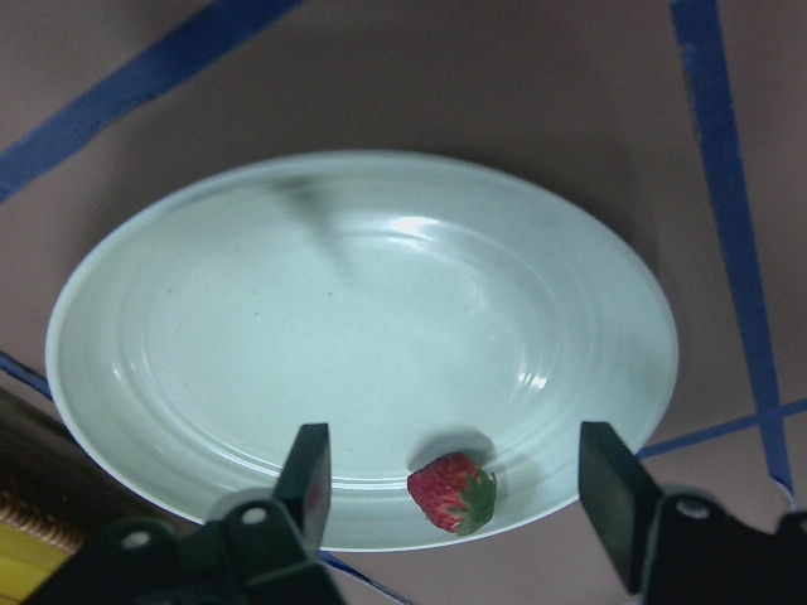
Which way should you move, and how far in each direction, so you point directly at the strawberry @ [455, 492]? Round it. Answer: right 0 centimeters and down 5 centimeters
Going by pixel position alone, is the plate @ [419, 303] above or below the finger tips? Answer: above
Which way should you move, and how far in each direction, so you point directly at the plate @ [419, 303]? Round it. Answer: left 1 centimeter and up 3 centimeters
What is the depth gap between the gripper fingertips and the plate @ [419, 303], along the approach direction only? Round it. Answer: 3 centimeters
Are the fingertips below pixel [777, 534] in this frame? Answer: no
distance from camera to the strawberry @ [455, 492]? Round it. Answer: 23 centimeters
